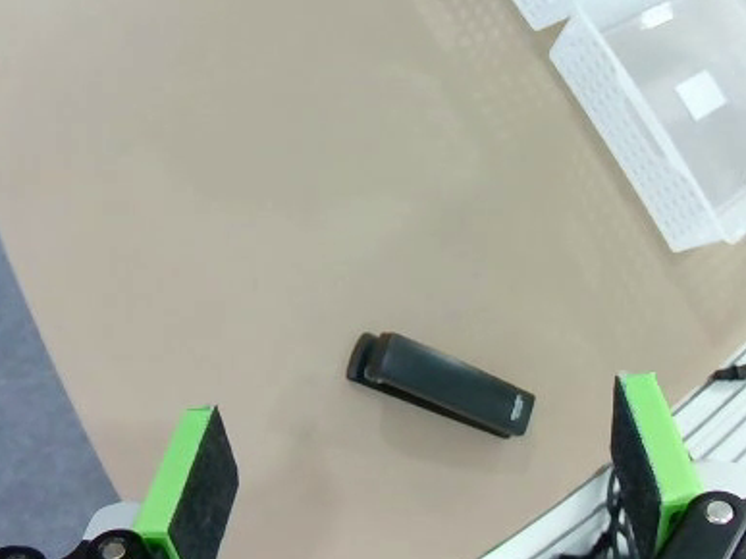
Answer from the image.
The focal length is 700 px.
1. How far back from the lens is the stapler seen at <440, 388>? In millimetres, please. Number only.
411
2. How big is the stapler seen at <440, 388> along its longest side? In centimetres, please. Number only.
12.4
